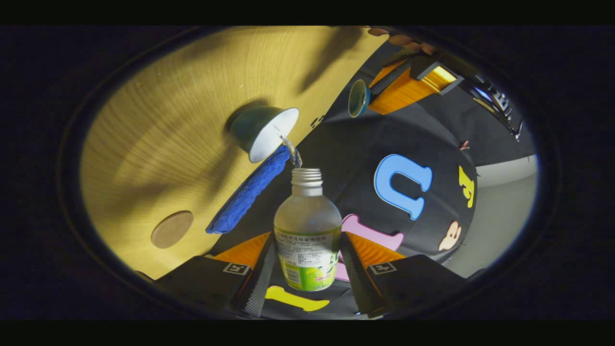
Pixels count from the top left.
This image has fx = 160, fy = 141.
[request] quick check: pixel column 226, row 183 or pixel column 304, row 217 closer to cam?
A. pixel column 304, row 217
B. pixel column 226, row 183
[reply] A. pixel column 304, row 217
[request] Let me know whether pixel column 413, row 252 is farther from the camera than 80 centimeters.
A. No
B. Yes
[reply] A. No
[request] Depth estimate for pixel column 363, row 233, please.
A. 10.8 centimeters
B. 23.1 centimeters
C. 105.6 centimeters
D. 49.3 centimeters
[reply] D. 49.3 centimeters
[request] Is pixel column 363, row 184 nearer the camera than pixel column 398, row 257 is?
A. No
B. Yes
[reply] A. No
[request] What distance is pixel column 321, row 238 from the camera at?
A. 10.3 centimeters
B. 20.4 centimeters
C. 5.2 centimeters
D. 2.7 centimeters
[reply] A. 10.3 centimeters
